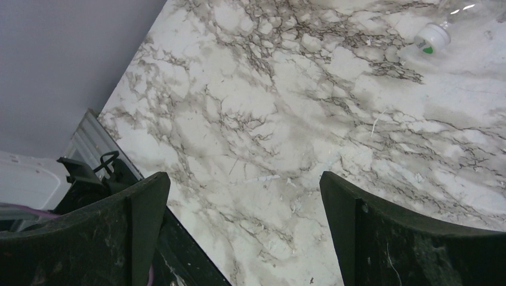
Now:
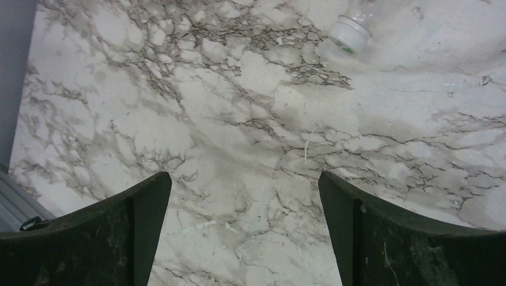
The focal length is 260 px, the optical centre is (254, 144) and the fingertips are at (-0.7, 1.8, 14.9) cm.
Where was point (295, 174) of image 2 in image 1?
[361, 144]
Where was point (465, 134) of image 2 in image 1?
out of view
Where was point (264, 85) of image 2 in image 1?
[348, 73]
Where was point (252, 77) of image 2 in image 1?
[339, 66]
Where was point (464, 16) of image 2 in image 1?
out of view
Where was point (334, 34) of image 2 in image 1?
[421, 35]
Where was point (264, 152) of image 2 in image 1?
[337, 123]
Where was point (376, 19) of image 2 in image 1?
[452, 36]
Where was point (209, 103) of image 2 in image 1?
[297, 81]
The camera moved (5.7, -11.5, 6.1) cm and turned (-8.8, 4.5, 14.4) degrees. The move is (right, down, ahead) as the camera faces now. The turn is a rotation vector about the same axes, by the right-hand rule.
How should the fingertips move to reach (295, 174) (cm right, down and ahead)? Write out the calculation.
In image 1: (361, 144)
Lens distortion: small
Without the rotation = (361, 144) rotated by (8.8, -4.5, -14.4) degrees = (332, 81)
Disparity in y = 81 - 174 = -93 px
Pixels from centre = 81 - 144 = -63 px
Depth = (focal length * move down - pixels from centre * move ahead) / disparity = (260 * (-11.5) - (-63) * 6.1) / (-93) = (-2990 - (-384.3)) / (-93) = -2605.7 / (-93) = 28.0 cm
Right of the camera = (x - centre x) * depth / focal length = (295 - 254) * 28.0 / 260 = 4.4 cm
Down from the camera = (y - centre y) * depth / focal length = (174 - 144) * 28.0 / 260 = 3.2 cm
Offset = (right, down, depth) - fingertips = (4.4, 3.2, 28.0) - (-0.7, 1.8, 14.9) = (5.1, 1.4, 13.1) cm
If I closed now, would that point be between the fingertips? no
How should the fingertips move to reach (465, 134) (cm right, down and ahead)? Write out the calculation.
In image 1: out of view, so can't triangulate
Depth ≈ 21.7 cm
Right of the camera ≈ 17.9 cm
Down from the camera ≈ -0.8 cm
Offset = (right, down, depth) - fingertips = (17.9, -0.8, 21.7) - (-0.7, 1.8, 14.9) = (18.6, -2.6, 6.8) cm
If I closed now, would that point be between the fingertips? no
